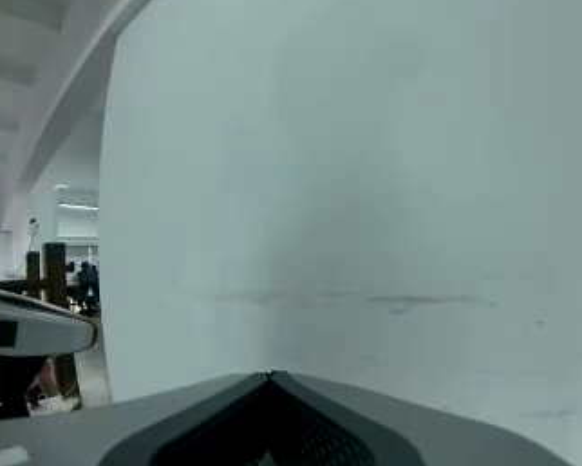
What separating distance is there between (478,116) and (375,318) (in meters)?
0.292

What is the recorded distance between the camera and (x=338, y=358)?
375mm

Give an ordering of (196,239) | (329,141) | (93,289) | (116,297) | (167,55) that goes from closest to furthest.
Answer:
(329,141) → (196,239) → (167,55) → (116,297) → (93,289)

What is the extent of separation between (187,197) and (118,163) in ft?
1.334

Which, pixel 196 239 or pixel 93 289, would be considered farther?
pixel 93 289

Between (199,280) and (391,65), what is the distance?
509mm

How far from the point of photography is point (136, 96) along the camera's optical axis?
733mm

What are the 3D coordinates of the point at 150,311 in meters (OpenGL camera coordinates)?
(-0.359, -0.201, -0.633)

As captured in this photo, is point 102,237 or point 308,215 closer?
point 308,215

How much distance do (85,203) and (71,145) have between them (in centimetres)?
92.9

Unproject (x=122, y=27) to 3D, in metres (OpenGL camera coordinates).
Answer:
(-0.695, 0.877, -0.880)

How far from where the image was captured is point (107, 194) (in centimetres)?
80.0

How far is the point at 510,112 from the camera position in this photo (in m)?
0.270

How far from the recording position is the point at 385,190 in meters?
0.352

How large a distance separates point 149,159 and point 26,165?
2.653m

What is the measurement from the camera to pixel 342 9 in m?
0.386

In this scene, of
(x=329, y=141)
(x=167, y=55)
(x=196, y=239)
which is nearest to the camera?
(x=329, y=141)

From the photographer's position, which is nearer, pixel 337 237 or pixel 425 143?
pixel 425 143

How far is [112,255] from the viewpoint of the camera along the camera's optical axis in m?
0.763

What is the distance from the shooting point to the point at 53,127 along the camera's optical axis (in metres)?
1.493

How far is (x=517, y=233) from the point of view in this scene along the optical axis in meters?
0.267

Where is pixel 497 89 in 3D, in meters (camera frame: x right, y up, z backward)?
(0.258, 0.180, -0.277)

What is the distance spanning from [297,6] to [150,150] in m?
0.490
